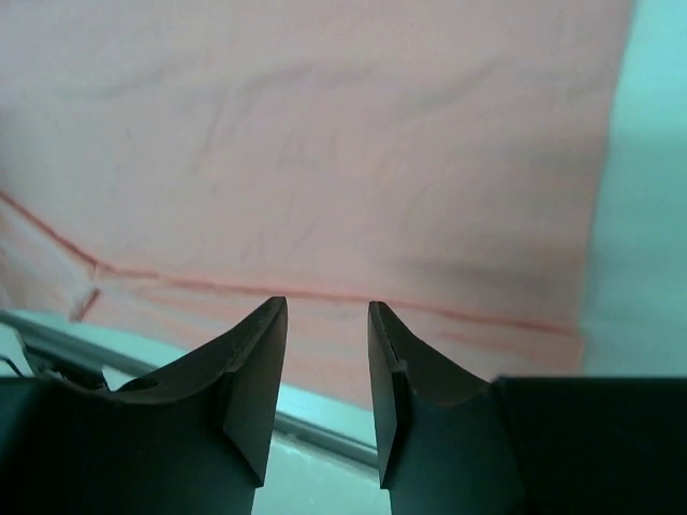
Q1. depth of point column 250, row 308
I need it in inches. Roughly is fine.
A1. 14 in

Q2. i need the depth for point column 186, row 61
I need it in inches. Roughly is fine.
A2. 11 in

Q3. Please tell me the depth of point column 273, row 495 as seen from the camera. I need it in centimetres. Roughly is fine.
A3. 46 cm

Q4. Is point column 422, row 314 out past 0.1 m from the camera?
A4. Yes

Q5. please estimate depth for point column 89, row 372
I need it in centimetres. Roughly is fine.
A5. 56 cm

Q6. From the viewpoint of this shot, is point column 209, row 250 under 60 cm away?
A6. Yes

